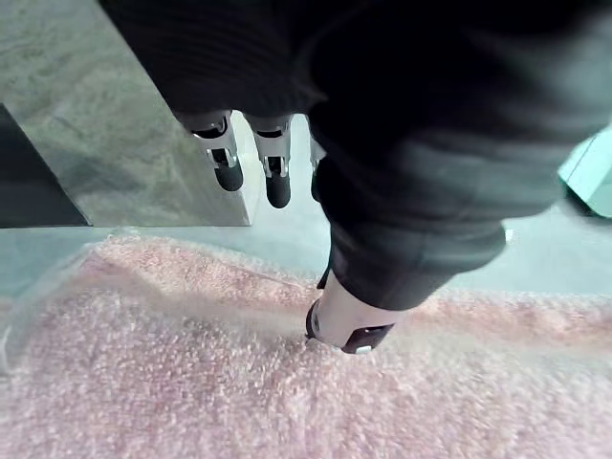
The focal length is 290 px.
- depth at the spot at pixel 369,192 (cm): 6.3
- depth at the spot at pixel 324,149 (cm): 7.2
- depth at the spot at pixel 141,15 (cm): 6.9
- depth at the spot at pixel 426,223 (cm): 6.2
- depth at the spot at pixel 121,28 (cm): 7.6
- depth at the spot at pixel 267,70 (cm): 7.5
